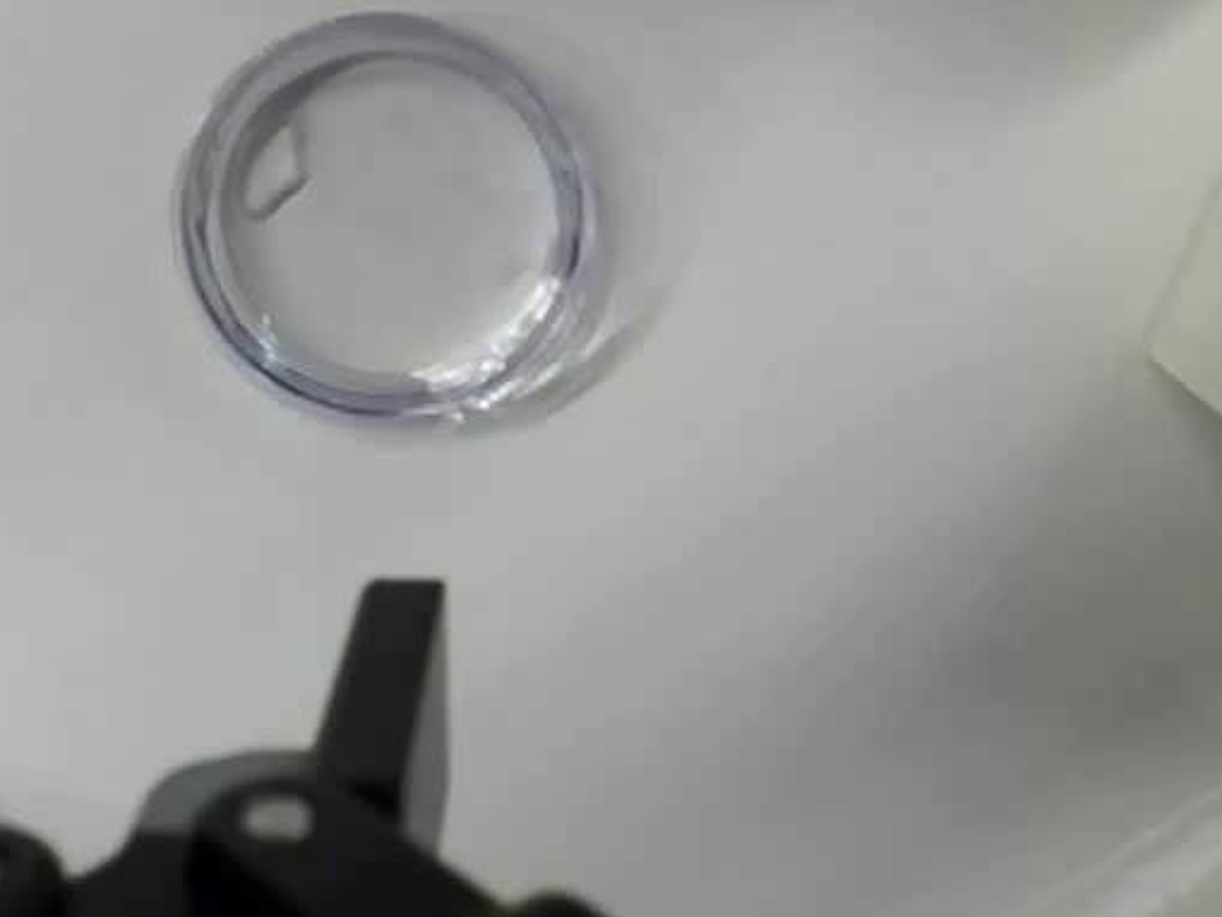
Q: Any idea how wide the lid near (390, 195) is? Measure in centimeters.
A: 7.8 cm or so.
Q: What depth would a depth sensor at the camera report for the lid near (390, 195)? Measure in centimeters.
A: It's roughly 33.3 cm from the lens.
